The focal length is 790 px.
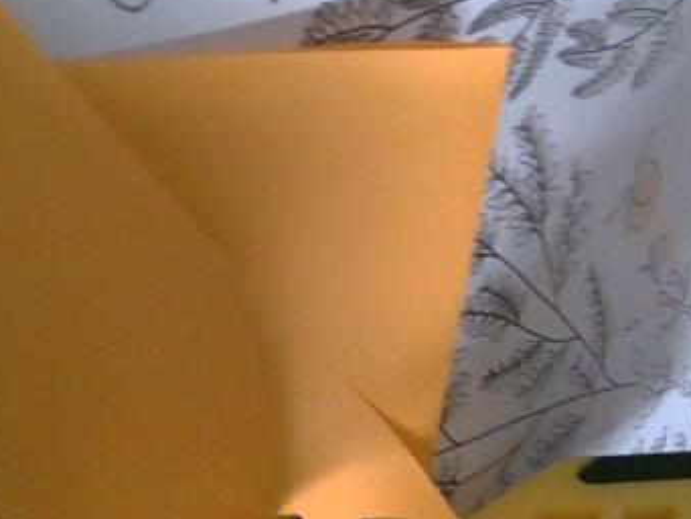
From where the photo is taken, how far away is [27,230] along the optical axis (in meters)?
0.06

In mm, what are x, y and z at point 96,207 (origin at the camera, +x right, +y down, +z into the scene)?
(-21, -4, 67)

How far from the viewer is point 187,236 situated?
75 millimetres

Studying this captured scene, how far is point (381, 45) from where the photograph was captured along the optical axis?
0.09m

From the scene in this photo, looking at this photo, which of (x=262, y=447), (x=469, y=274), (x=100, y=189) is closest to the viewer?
(x=100, y=189)

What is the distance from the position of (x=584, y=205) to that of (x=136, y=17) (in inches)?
3.47

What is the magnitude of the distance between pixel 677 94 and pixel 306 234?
91 millimetres

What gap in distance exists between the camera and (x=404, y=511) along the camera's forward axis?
11.4cm

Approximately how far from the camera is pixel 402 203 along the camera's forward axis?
0.10 m

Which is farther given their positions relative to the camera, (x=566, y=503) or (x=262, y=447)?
(x=566, y=503)

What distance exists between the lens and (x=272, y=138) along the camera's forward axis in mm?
79

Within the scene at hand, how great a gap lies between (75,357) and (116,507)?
0.02 metres

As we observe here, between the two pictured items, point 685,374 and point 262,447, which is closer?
point 262,447

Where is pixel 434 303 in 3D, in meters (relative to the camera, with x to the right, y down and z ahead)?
(0.012, 0.006, 0.106)

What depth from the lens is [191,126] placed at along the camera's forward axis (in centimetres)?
7.2

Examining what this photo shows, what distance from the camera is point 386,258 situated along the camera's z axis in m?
0.10

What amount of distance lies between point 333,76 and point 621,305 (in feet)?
0.31

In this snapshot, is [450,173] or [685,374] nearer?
[450,173]

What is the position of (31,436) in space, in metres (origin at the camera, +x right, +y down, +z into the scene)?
(-0.028, 0.016, 0.069)

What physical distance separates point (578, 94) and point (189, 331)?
0.07 metres

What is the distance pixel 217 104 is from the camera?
0.07 m

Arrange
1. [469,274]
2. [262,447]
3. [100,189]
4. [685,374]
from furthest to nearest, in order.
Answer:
[685,374]
[469,274]
[262,447]
[100,189]
